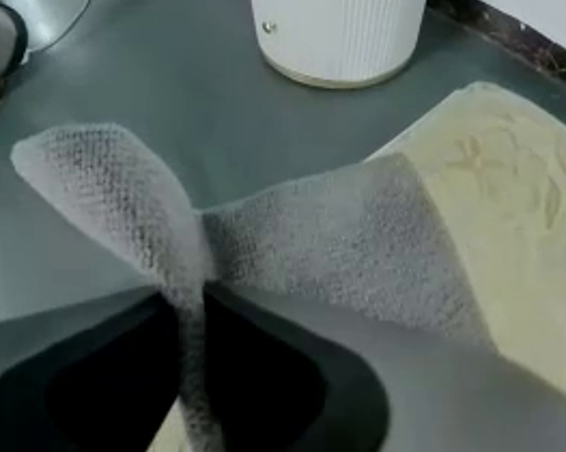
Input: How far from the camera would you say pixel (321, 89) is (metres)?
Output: approx. 0.72 metres
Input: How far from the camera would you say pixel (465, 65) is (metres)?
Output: approx. 0.73 metres
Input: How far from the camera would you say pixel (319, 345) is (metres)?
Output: approx. 0.08 metres
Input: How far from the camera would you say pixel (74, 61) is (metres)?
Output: approx. 0.80 metres
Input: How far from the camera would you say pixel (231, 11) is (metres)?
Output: approx. 0.84 metres
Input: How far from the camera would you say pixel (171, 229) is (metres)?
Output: approx. 0.09 metres
